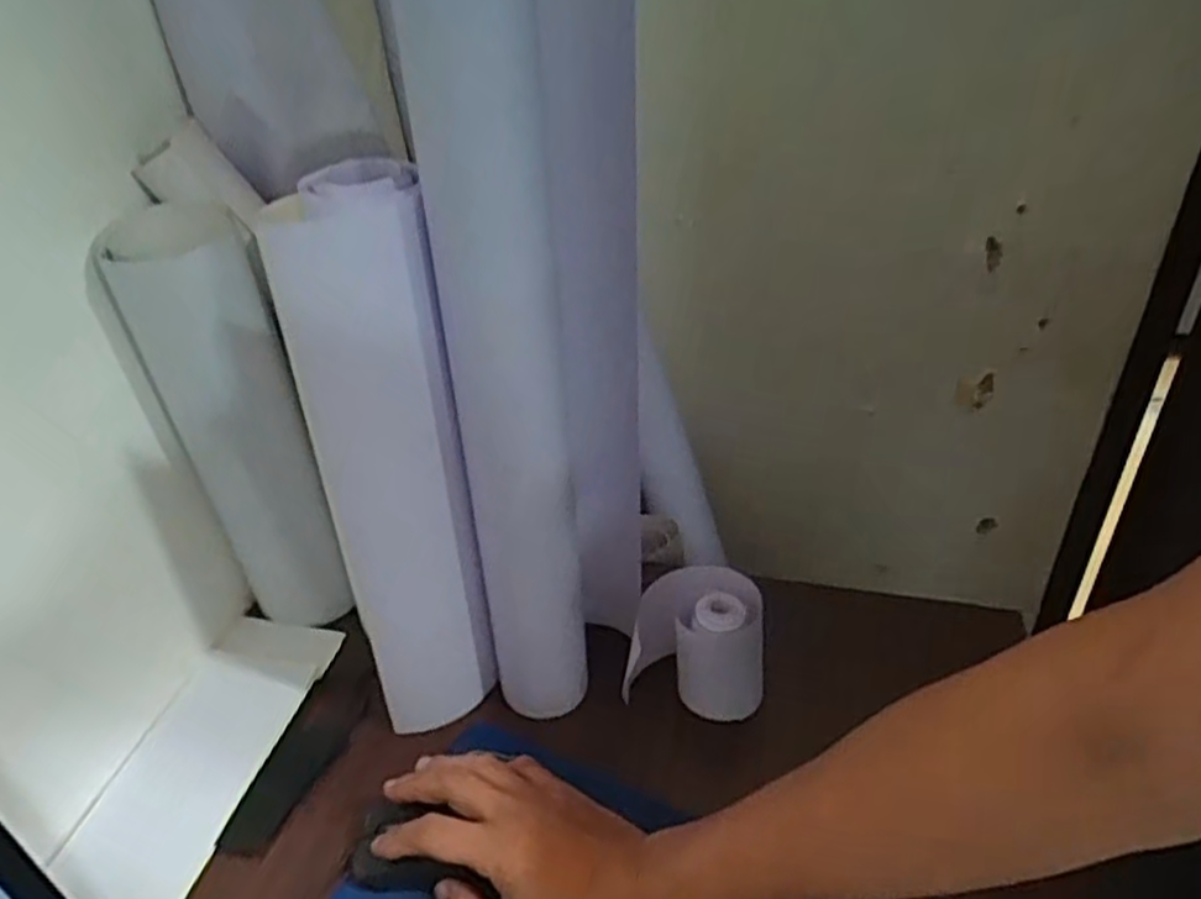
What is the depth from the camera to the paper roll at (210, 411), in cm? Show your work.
Edge pixels: (143, 208), (346, 613)
Actual span parallel to the image plane: about 32.7 cm
Span in the image = sqrt((346 - 143)^2 + (613 - 208)^2) = 453 px
Focal length: about 870 px
Depth = focal length * actual span / span in the image = 870 * 32.7 / 453 = 62.8 cm
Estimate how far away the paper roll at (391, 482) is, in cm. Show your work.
Edge pixels: (329, 166), (420, 733)
Actual span parallel to the image plane: about 34.6 cm
Span in the image = sqrt((420 - 329)^2 + (733 - 166)^2) = 574 px
Depth = focal length * actual span / span in the image = 870 * 34.6 / 574 = 52.4 cm
